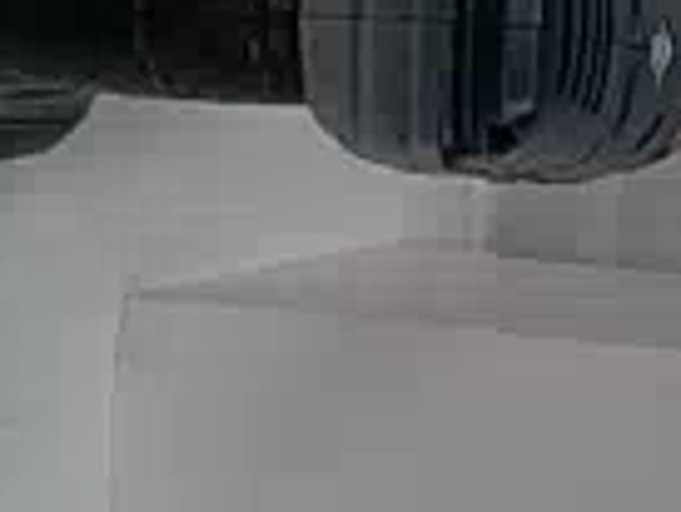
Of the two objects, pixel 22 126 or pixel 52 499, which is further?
pixel 52 499

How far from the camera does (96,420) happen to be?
354 mm

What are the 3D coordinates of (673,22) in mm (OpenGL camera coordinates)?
(58, 41, -179)

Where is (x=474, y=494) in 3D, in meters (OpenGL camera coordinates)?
(0.041, -0.072, -0.327)

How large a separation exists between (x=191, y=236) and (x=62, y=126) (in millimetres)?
136

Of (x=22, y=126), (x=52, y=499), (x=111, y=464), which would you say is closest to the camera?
(x=22, y=126)

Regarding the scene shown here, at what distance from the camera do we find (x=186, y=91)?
0.656ft

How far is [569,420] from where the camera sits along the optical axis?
1.043 ft

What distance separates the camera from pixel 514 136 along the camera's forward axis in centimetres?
15.0

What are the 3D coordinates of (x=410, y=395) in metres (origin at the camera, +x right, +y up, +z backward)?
(0.022, -0.042, -0.333)

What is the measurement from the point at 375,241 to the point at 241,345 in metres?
0.268

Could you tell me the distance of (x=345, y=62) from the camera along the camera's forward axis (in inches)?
5.89

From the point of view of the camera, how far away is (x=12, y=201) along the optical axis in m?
0.304

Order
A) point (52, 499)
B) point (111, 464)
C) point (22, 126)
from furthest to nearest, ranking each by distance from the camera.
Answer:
point (111, 464) → point (52, 499) → point (22, 126)

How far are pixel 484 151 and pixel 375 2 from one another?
0.025 meters

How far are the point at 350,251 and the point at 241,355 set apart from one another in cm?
22.1

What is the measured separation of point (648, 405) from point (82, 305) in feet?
0.555

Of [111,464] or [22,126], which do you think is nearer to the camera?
[22,126]

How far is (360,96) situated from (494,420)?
0.194 meters

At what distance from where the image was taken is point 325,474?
1.120 ft

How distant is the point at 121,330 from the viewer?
1.183 ft

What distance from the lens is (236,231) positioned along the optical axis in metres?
0.436
